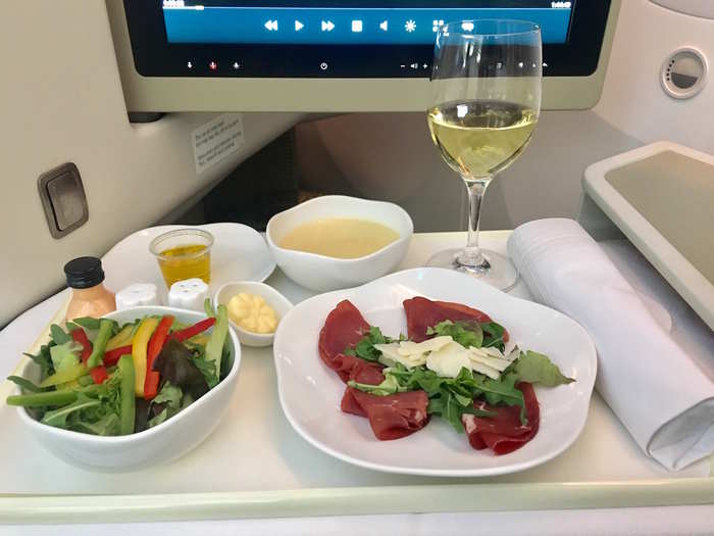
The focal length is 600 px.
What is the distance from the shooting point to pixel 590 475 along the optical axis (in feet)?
1.31

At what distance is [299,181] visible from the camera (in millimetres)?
1259

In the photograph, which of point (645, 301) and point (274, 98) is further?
point (274, 98)

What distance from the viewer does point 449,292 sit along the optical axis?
0.55 metres

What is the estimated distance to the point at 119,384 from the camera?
0.40 m

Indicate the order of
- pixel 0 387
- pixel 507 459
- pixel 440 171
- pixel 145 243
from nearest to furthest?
pixel 507 459, pixel 0 387, pixel 145 243, pixel 440 171

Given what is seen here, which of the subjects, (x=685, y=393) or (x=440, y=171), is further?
(x=440, y=171)

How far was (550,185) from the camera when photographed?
1060mm

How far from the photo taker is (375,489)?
0.38m

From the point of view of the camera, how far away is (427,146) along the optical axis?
116cm

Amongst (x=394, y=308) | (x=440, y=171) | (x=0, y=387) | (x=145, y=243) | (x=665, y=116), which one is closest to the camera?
(x=0, y=387)

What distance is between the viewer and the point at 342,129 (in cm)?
120

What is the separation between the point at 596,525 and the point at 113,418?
1.02 ft

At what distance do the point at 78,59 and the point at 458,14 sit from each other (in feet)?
1.27

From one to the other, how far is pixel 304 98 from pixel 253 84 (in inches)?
2.3

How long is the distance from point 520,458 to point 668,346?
0.45 feet

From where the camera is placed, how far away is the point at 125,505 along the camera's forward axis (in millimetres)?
371

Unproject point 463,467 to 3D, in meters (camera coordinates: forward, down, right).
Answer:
(0.38, 0.13, 0.07)

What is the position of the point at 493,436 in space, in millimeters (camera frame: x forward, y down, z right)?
(394, 110, 89)

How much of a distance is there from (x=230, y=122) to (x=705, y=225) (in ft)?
1.90

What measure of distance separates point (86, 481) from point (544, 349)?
349mm

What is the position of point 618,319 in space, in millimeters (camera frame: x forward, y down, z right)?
(454, 39, 198)

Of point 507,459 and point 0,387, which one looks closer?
point 507,459
